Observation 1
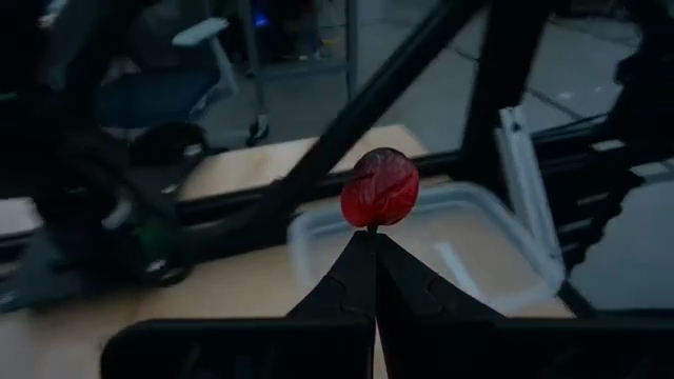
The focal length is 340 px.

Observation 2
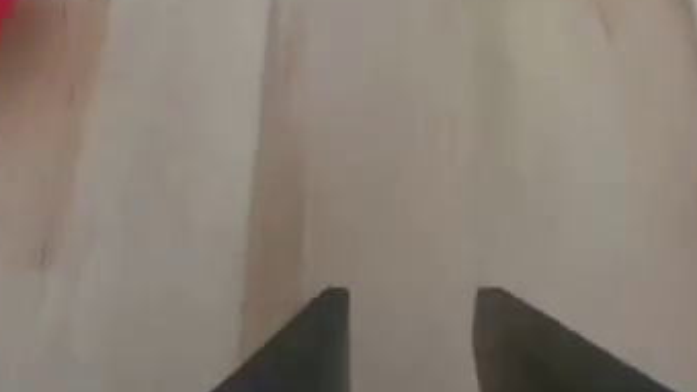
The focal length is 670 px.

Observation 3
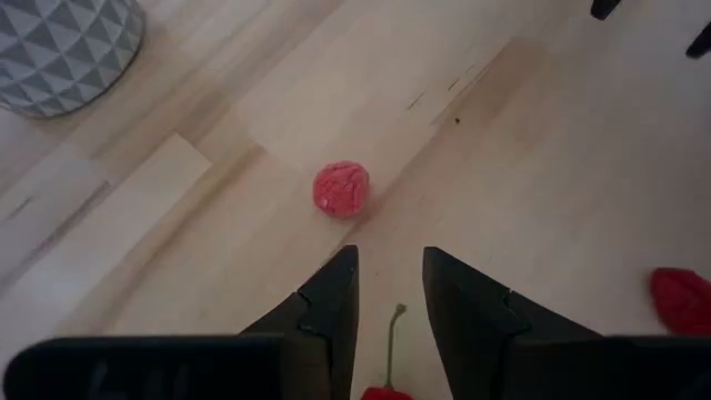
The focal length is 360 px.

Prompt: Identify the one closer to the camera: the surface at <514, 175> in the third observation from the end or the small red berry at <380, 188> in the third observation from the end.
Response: the small red berry at <380, 188> in the third observation from the end

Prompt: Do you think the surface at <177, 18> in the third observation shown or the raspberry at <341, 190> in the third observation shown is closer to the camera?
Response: the raspberry at <341, 190> in the third observation shown

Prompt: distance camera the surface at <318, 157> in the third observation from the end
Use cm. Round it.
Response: ~29 centimetres

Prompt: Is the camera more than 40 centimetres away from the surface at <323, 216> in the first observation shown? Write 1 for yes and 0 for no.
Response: 0

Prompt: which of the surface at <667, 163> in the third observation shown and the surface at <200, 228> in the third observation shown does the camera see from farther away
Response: the surface at <200, 228> in the third observation shown

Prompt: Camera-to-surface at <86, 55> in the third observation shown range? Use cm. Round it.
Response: ~25 centimetres

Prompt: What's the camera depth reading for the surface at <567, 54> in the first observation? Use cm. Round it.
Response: ~302 centimetres

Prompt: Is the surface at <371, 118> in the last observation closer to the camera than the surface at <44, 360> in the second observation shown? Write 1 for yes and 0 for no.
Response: 0

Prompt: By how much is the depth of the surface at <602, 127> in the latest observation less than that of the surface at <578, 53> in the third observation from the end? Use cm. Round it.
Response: 285 centimetres

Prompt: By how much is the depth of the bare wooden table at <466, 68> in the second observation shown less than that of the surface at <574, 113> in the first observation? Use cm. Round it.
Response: 195 centimetres

